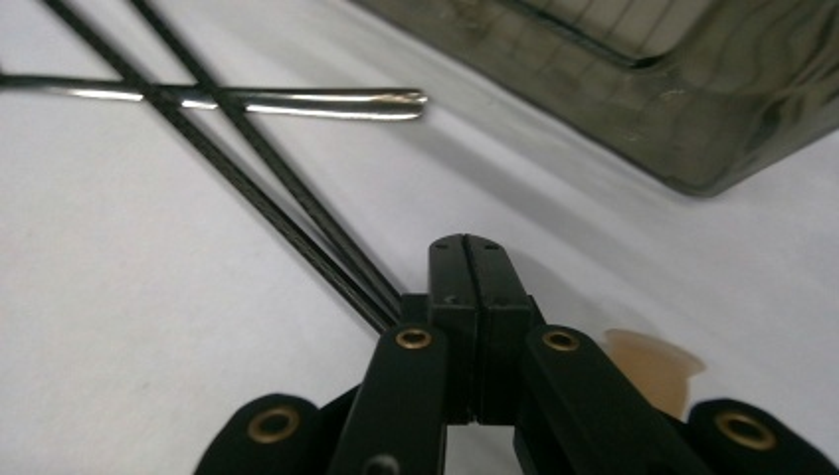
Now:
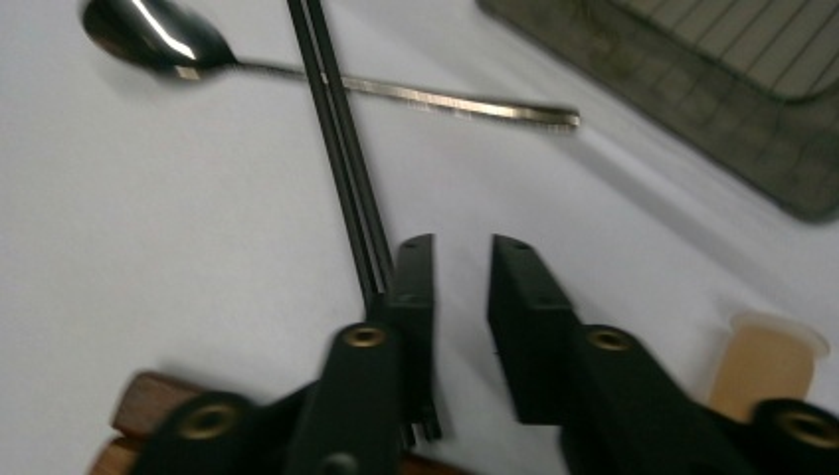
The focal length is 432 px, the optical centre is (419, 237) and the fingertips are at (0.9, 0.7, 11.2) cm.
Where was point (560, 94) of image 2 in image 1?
[405, 71]
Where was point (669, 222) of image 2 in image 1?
[539, 216]
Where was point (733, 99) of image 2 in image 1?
[594, 62]
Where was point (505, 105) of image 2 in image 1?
[343, 94]
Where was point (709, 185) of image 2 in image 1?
[586, 162]
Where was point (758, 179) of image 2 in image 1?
[636, 153]
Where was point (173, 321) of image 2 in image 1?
out of view
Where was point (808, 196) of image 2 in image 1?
[691, 167]
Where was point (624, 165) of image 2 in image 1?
[484, 150]
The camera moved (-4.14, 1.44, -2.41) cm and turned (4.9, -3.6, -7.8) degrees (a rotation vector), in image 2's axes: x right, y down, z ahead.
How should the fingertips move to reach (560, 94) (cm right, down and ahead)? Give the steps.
Same point in image 1: (405, 71)
Lens distortion: small
Corrected for the turn = (405, 71) rotated by (-4.9, 3.6, 7.8) degrees = (452, 113)
Parallax in x = 452 - 560 = -108 px
Pixels from centre = 452 - 419 = 33 px
Depth = (focal length * move right - pixels from centre * move ahead) / parallax = (432 * (-4.14) - 33 * (-2.41)) / (-108) = (-1788.48 - (-79.53)) / (-108) = -1708.95 / (-108) = 15.8 cm
Right of the camera = (x - centre x) * depth / focal length = (560 - 419) * 15.8 / 432 = 5.2 cm
Down from the camera = (y - centre y) * depth / focal length = (94 - 237) * 15.8 / 432 = -5.2 cm
Offset = (right, down, depth) - fingertips = (5.2, -5.2, 15.8) - (0.9, 0.7, 11.2) = (4.3, -5.9, 4.6) cm
Is that point where the fingertips would close? no
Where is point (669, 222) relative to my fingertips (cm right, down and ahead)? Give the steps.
Same point in image 1: (539, 216)
Lens distortion: small
Corrected for the turn = (539, 216) rotated by (-4.9, 3.6, 7.8) degrees = (568, 272)
Parallax in x = 568 - 669 = -101 px
Pixels from centre = 568 - 419 = 149 px
Depth = (focal length * move right - pixels from centre * move ahead) / parallax = (432 * (-4.14) - 149 * (-2.41)) / (-101) = (-1788.48 - (-359.09)) / (-101) = -1429.39 / (-101) = 14.2 cm
Right of the camera = (x - centre x) * depth / focal length = (669 - 419) * 14.2 / 432 = 8.2 cm
Down from the camera = (y - centre y) * depth / focal length = (222 - 237) * 14.2 / 432 = -0.5 cm
Offset = (right, down, depth) - fingertips = (8.2, -0.5, 14.2) - (0.9, 0.7, 11.2) = (7.3, -1.2, 3.0) cm
Is that point where the fingertips would close? no
